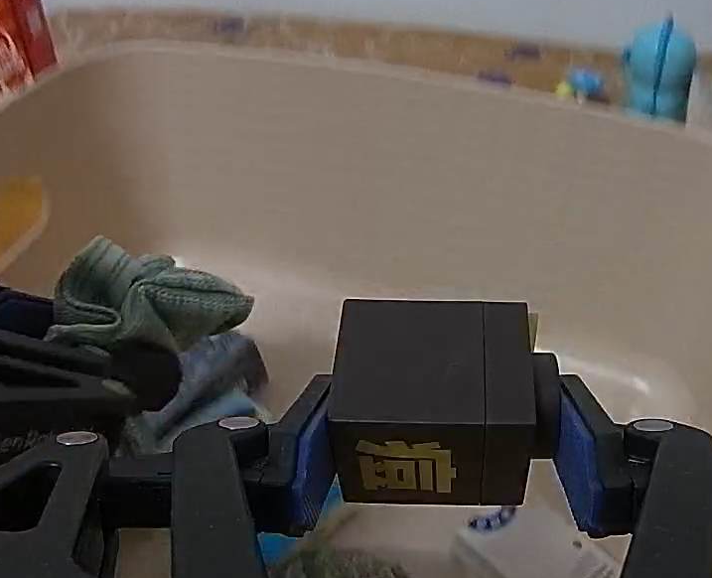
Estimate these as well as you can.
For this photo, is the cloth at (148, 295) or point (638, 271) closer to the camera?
The cloth at (148, 295)

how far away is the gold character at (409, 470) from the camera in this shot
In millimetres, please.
~127 mm

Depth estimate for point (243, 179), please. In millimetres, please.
~329 mm

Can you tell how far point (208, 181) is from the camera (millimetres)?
~340 mm

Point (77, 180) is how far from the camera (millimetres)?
~325 mm

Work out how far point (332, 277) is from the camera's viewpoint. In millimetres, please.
~345 mm

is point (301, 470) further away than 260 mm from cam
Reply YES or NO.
NO

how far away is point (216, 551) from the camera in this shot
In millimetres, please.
~71 mm

